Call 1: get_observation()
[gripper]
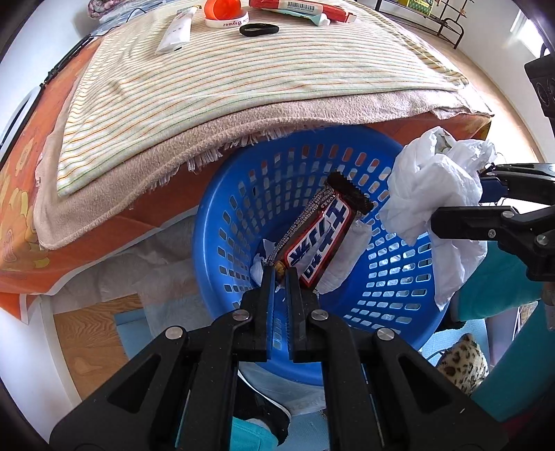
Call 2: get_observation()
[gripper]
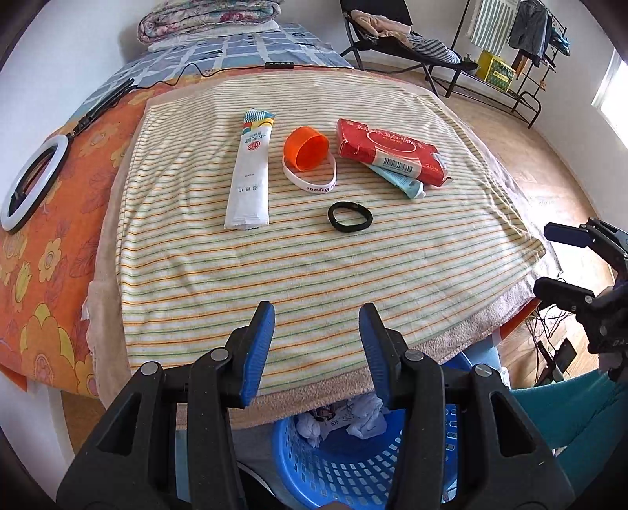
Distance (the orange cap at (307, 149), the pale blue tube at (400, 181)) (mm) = 110
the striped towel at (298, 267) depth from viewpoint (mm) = 203
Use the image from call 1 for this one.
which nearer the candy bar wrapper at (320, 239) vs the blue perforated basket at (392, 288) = candy bar wrapper
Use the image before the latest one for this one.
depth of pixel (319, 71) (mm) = 149
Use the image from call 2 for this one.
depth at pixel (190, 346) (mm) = 158
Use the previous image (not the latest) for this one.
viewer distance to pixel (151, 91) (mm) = 134
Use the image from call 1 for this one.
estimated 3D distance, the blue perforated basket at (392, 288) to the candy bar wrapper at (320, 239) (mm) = 193
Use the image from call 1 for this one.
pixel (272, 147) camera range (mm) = 208
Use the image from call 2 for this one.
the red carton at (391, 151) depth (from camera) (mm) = 252
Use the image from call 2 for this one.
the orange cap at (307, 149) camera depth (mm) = 239
